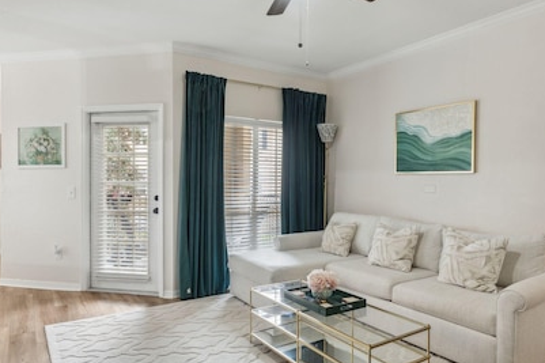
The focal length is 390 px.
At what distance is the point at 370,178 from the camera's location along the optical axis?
478 centimetres

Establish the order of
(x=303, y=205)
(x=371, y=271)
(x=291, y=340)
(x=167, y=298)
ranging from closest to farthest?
(x=291, y=340)
(x=371, y=271)
(x=167, y=298)
(x=303, y=205)

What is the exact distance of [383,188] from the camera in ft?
15.1

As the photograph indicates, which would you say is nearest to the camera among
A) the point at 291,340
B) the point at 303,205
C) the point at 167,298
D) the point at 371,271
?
the point at 291,340

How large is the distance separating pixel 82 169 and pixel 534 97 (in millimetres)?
4527

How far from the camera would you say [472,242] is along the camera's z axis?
3.24 m

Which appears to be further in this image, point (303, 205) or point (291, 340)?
point (303, 205)

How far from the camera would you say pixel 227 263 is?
453 cm

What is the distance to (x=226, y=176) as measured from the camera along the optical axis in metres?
4.69

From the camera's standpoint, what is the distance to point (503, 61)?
11.4 feet

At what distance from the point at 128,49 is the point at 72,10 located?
98 centimetres

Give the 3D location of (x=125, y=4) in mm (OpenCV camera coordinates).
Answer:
(-1242, -1491, 3208)

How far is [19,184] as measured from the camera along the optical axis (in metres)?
4.46

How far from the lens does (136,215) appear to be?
14.4 ft

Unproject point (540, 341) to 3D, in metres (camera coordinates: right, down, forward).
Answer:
(1.79, 1.07, 2.66)

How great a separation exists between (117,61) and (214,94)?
1.14 m

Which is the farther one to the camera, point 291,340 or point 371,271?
point 371,271

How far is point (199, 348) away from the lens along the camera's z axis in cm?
297

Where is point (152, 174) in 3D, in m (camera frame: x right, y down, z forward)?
(-1.37, -0.08, 4.37)

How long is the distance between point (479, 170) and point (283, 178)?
2.23 m

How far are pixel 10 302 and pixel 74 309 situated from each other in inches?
30.6

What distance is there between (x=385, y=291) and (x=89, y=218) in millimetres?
3291

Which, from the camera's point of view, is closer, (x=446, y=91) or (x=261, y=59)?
(x=446, y=91)
